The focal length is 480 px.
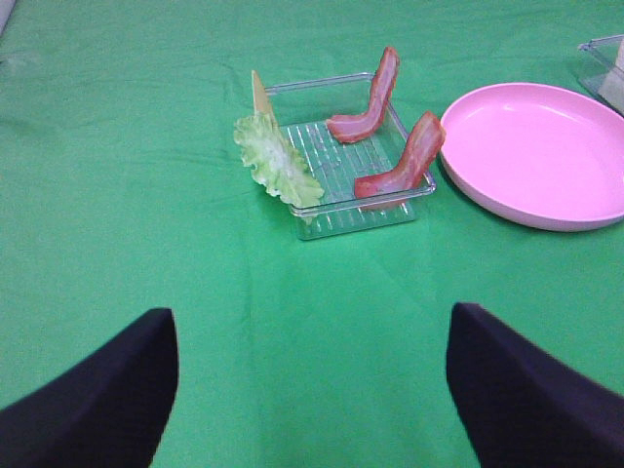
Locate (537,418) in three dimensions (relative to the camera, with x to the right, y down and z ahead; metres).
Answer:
(0.037, 0.034, 0.080)

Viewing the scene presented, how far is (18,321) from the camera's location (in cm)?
39.7

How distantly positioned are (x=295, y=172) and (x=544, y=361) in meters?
0.393

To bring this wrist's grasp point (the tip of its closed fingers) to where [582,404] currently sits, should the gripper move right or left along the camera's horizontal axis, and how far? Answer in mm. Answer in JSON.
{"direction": "right", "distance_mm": 42}

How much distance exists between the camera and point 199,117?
0.572m

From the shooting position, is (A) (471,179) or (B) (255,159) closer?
(B) (255,159)

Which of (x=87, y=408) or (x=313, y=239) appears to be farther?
(x=313, y=239)

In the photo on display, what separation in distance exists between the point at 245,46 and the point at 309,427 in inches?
20.40

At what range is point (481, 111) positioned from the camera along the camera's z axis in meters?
0.555

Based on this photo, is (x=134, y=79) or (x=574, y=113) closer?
(x=574, y=113)

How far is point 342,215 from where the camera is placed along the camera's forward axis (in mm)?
467

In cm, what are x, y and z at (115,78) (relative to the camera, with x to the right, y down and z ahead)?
(-25.1, -17.3, 62.6)

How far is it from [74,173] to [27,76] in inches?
8.35

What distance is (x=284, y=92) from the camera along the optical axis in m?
0.544

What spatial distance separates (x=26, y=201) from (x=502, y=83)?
0.528m

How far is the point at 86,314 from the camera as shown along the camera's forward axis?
0.401m

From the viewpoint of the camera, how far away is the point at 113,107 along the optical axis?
58.4 centimetres

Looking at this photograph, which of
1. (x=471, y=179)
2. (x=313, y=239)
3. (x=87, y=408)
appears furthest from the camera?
(x=471, y=179)

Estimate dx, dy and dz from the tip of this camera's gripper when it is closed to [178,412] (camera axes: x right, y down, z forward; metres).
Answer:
(-0.094, 0.113, 0.228)

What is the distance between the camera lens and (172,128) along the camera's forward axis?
22.01 inches

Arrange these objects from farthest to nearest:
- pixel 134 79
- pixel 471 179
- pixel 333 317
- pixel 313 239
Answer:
1. pixel 134 79
2. pixel 471 179
3. pixel 313 239
4. pixel 333 317

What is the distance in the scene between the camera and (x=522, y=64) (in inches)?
25.31

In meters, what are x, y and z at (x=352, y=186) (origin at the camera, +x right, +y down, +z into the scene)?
(0.044, -0.027, 0.496)

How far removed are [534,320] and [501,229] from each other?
0.095 metres

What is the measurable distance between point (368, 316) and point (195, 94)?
0.365m

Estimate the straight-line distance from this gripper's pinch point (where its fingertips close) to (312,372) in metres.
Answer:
0.263

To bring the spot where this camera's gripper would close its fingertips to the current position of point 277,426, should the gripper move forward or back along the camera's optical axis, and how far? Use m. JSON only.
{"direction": "forward", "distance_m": 0.222}
